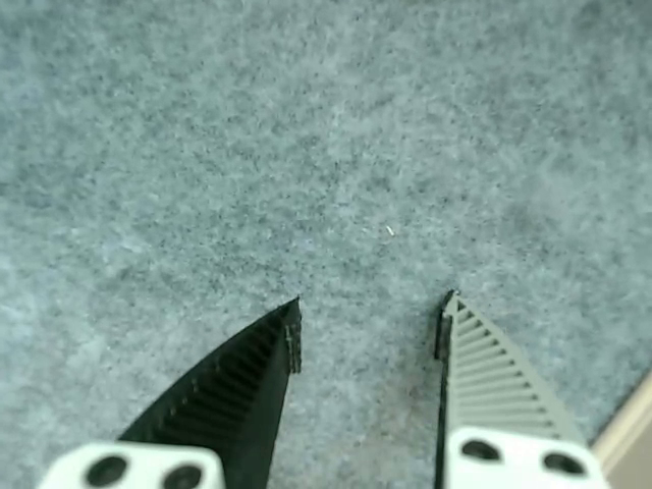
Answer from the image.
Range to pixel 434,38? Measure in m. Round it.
0.12 m.
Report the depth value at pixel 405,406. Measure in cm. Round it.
13 cm.
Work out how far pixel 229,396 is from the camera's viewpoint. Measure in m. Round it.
0.09 m.
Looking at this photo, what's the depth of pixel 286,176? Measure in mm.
120 mm.
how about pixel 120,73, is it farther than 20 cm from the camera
No.
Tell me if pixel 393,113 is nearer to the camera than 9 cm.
No.
